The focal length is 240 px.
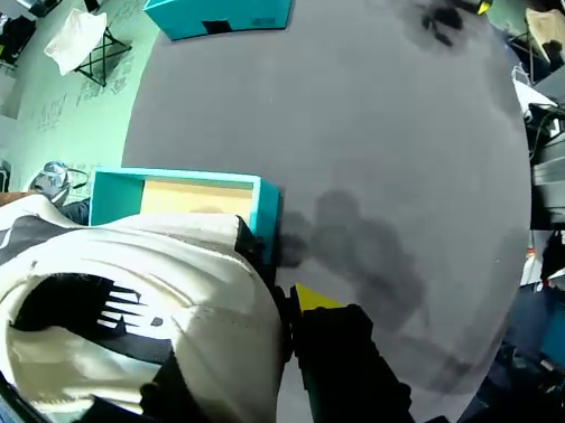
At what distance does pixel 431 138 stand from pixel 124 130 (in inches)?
68.67

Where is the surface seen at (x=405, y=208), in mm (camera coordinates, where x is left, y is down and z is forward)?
(-215, -3, 377)

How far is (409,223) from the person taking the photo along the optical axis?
1.232 feet

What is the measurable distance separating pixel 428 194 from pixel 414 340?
0.958 ft

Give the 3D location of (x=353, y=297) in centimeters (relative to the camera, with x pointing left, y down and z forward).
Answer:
(-12.5, 15.3, 38.8)

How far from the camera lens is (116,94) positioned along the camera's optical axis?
1.360 metres

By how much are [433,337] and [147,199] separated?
2.148 ft

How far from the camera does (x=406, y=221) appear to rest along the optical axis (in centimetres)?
37.7

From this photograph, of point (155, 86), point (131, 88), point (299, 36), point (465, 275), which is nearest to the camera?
point (465, 275)

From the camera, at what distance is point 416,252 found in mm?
374

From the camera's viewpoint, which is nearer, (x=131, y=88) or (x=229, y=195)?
(x=229, y=195)

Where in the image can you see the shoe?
(126, 323)

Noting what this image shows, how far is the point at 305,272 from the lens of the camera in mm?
400

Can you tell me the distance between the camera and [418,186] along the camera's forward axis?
37.3 centimetres

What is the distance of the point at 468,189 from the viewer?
0.357 meters

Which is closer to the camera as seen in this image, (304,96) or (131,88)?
(304,96)

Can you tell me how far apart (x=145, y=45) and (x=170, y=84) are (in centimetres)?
164.0

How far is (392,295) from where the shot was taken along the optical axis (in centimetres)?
37.9
